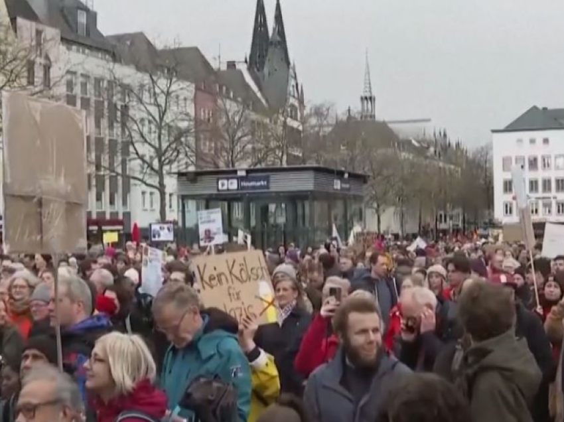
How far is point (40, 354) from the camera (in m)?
5.598
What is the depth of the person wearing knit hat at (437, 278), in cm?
1088.3
